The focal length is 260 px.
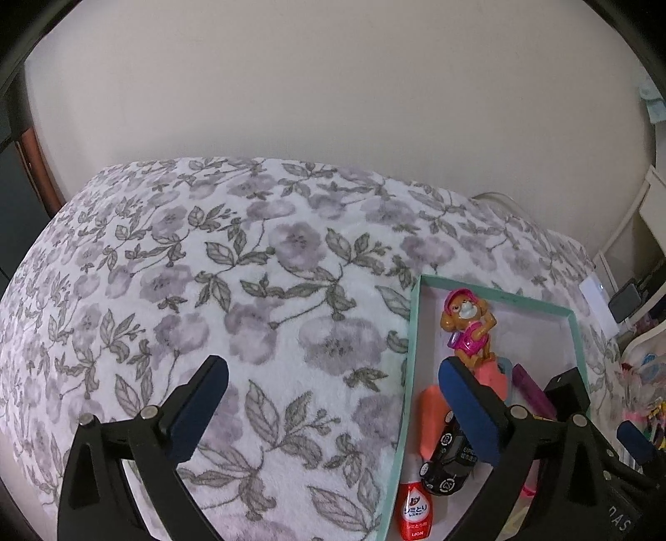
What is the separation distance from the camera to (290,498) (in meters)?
0.145

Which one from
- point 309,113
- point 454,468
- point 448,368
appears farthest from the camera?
point 309,113

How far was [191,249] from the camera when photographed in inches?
11.19

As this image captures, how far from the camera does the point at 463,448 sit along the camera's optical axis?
12.9 cm

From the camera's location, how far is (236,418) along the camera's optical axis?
180 mm

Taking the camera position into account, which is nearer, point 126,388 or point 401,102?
point 126,388

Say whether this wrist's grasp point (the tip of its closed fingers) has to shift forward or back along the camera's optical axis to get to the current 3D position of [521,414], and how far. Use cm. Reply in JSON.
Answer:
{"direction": "back", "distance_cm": 7.0}

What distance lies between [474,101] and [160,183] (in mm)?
569

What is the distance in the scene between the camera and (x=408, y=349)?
0.706 ft

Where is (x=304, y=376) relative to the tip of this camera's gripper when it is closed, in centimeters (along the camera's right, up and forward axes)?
(-2.4, -4.1, 7.6)

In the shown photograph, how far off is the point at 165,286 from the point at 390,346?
25.2 centimetres

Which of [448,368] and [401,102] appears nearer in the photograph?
[448,368]

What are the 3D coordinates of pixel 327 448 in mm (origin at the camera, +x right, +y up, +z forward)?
(-4, -127, 172)

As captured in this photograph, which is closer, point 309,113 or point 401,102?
point 401,102

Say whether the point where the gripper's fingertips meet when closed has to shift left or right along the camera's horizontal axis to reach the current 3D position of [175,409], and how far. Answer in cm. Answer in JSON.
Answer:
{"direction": "left", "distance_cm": 5.2}

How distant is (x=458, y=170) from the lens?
38.0 centimetres

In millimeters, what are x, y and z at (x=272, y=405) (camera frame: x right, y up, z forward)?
(-49, -97, 190)

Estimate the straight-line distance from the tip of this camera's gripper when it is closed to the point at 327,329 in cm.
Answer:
10.3

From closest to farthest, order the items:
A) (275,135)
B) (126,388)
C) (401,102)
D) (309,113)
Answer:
(126,388) → (401,102) → (309,113) → (275,135)

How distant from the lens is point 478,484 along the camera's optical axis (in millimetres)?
144

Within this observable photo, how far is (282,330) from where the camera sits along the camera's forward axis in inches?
9.07

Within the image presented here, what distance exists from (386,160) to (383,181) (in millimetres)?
59

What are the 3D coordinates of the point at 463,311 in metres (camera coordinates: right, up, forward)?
(0.117, -0.022, 0.207)

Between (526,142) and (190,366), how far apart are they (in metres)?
0.569

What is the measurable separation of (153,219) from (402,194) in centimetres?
39.0

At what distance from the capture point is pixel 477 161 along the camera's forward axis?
354mm

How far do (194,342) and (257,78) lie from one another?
0.432 m
